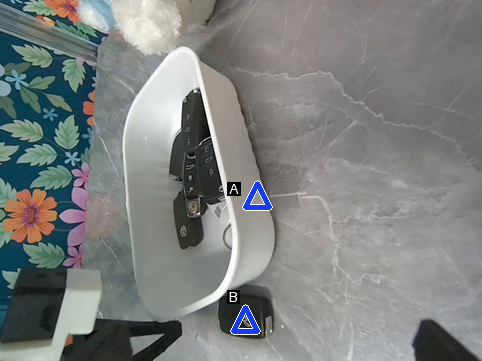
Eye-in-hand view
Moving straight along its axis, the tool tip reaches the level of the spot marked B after 12.0 cm.
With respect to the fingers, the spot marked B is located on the left.
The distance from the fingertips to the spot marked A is 17.7 cm.
